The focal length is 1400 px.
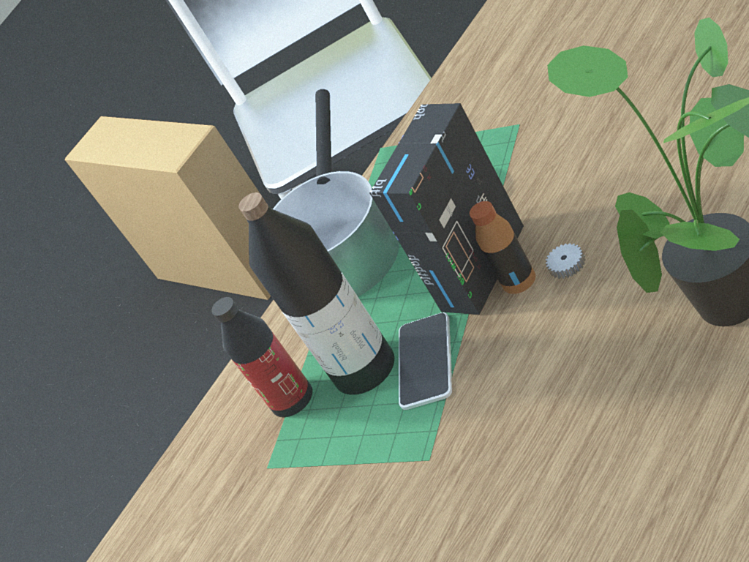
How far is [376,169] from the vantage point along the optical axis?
2.099m

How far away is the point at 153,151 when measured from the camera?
338.2 centimetres

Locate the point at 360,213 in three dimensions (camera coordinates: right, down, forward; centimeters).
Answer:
(-2.1, -9.8, 201.6)

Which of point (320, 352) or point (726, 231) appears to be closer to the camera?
point (726, 231)

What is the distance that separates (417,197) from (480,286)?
183mm

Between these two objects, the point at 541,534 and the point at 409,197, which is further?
the point at 409,197

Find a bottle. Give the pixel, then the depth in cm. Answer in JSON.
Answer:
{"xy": [316, 298], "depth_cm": 167.2}

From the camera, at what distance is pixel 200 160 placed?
333.2cm

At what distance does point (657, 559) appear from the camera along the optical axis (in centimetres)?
143.2

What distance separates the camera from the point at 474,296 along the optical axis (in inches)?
69.89

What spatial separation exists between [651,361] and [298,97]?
1815 mm

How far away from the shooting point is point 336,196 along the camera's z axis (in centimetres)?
200.2

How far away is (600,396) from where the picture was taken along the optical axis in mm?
1610

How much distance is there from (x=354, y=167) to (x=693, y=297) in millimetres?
2293

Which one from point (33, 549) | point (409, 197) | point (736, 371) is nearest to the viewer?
point (736, 371)

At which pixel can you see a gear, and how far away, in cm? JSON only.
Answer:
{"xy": [565, 260], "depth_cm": 176.9}

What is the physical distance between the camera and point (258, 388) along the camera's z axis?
1.782 metres

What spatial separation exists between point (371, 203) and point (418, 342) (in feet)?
0.705

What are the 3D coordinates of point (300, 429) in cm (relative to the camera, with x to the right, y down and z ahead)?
(-9.4, 19.0, 178.8)
